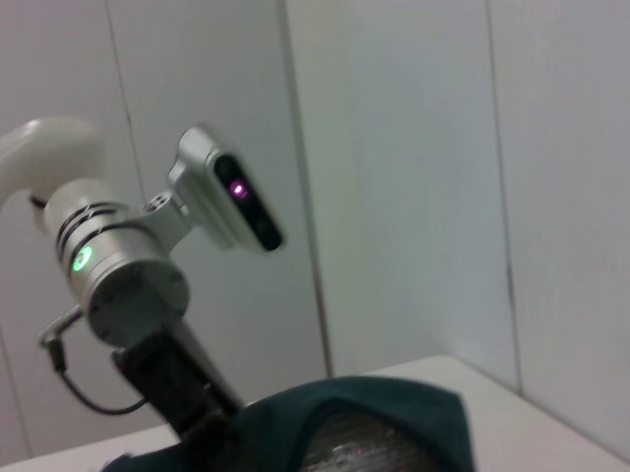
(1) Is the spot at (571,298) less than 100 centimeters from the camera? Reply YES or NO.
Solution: YES
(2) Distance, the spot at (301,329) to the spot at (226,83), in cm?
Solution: That's roughly 60.6 centimeters.
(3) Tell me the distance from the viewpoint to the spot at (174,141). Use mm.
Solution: 1346 millimeters or so.
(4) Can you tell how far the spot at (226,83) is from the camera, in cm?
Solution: It's about 133.5 centimeters away.
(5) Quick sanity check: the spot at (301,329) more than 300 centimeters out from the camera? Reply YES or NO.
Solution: NO
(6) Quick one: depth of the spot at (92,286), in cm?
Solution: Around 34.9 centimeters.
